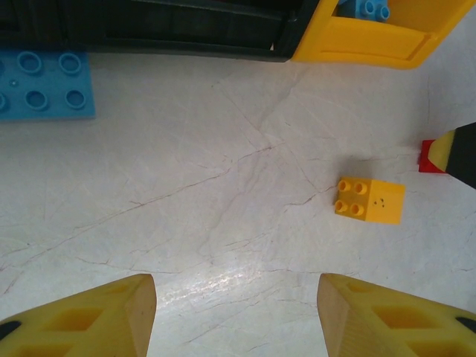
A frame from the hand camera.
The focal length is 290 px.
Query: How long is the yellow lego near <367, 200> from one end to the other (inches)? Use a full sentence.
Result: Judging from the image, the yellow lego near <367, 200> is about 1.9 inches long.
Query: Please work out how wide the yellow lego near <367, 200> is. Give it in inches. Use a full sentence.
Result: The yellow lego near <367, 200> has a width of 1.2 inches.
Query: Any idea how far the yellow lego near <367, 200> is from the blue lego near <43, 85> (inches)? Use a full sentence.
Result: Going straight from the yellow lego near <367, 200> to the blue lego near <43, 85> covers 8.3 inches.
